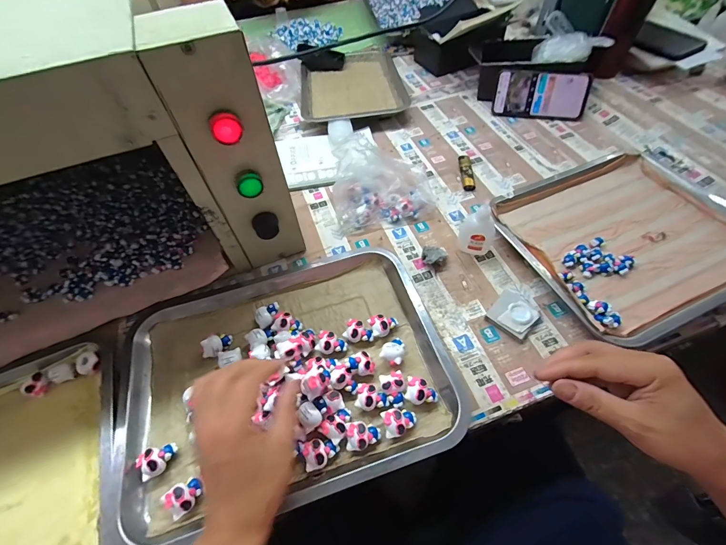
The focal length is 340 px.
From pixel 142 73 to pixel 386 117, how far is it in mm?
480

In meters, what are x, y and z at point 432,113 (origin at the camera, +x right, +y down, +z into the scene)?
(0.138, -0.316, 0.675)

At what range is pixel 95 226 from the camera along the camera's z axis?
19.75 inches

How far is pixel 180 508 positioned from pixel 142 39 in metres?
0.395

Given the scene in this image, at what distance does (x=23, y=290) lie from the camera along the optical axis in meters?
0.453

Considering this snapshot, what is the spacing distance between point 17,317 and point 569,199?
78.3cm

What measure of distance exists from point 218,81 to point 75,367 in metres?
0.354

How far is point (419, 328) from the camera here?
0.411 meters

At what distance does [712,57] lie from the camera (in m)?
0.558

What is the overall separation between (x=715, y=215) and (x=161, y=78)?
0.666 metres

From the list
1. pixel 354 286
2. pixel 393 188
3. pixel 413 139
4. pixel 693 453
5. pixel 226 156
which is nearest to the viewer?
pixel 693 453

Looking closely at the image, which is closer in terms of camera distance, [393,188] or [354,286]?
[354,286]

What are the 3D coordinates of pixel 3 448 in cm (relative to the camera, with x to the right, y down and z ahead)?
(-38.4, 18.8, 36.2)

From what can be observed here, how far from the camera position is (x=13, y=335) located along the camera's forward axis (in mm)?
427

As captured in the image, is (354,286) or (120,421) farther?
(354,286)

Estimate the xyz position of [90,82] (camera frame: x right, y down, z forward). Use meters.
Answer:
(-0.208, -0.145, 0.260)

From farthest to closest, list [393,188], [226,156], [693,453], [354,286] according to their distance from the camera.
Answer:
[393,188]
[354,286]
[226,156]
[693,453]

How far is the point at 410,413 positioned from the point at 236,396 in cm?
17.7

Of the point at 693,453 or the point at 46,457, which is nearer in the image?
the point at 693,453

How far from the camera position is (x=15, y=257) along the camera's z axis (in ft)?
1.636

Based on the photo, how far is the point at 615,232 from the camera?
483 millimetres

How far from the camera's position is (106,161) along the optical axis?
0.540m

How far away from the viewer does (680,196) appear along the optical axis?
1.597 feet
